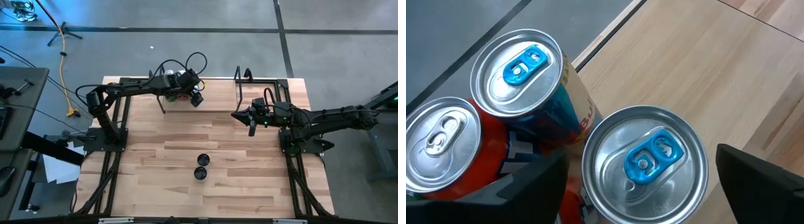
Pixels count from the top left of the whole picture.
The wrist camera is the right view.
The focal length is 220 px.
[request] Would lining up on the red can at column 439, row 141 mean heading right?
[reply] No.
